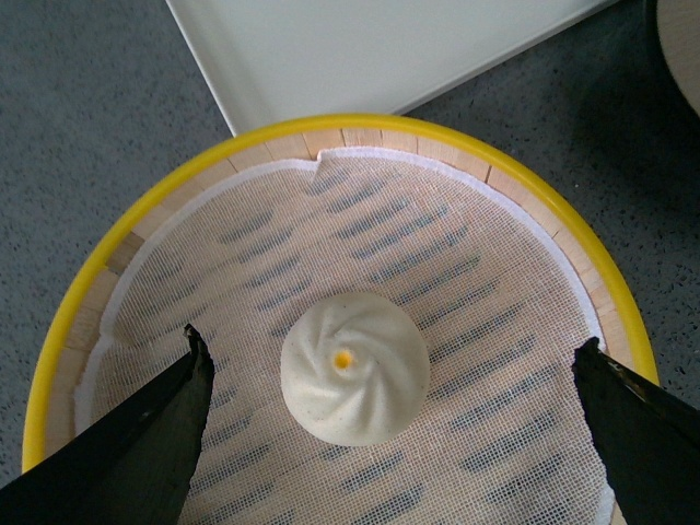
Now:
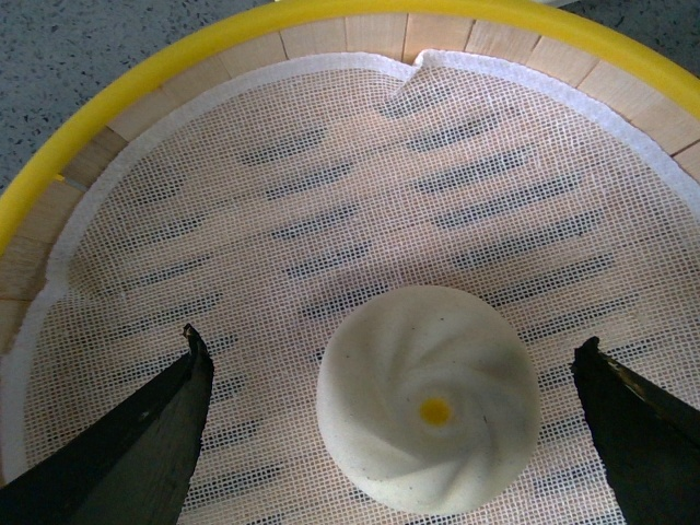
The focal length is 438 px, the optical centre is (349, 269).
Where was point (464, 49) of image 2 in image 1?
[344, 145]
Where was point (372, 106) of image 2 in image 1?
[300, 190]
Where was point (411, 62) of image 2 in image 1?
[315, 159]
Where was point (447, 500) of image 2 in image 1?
[368, 424]
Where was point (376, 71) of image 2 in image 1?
[296, 168]
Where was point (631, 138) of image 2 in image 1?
[460, 176]
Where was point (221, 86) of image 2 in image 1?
[198, 197]
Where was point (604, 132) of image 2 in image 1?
[445, 176]
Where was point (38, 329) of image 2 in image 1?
[97, 369]
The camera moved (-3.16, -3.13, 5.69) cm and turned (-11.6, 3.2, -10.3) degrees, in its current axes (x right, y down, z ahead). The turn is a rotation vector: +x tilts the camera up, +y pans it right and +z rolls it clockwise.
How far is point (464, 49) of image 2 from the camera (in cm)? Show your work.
In image 1: (344, 145)
Lens distortion: small
With the camera's turn undone = (344, 145) rotated by (11.6, -3.2, 10.3) degrees = (351, 41)
Disparity in x = 351 - 464 = -113 px
Pixels from centre = 351 - 349 = 2 px
Depth = (focal length * move right - pixels from centre * move ahead) / disparity = (438 * (-3.16) - 2 * 5.69) / (-113) = (-1384.08 - 11.38) / (-113) = -1395.46 / (-113) = 12.3 cm
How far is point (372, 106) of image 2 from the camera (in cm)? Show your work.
In image 1: (300, 190)
Lens distortion: small
With the camera's turn undone = (300, 190) rotated by (11.6, -3.2, 10.3) degrees = (296, 83)
Disparity in x = 296 - 372 = -76 px
Pixels from centre = 296 - 349 = -53 px
Depth = (focal length * move right - pixels from centre * move ahead) / disparity = (438 * (-3.16) - (-53) * 5.69) / (-76) = (-1384.08 - (-301.57)) / (-76) = -1082.51 / (-76) = 14.2 cm
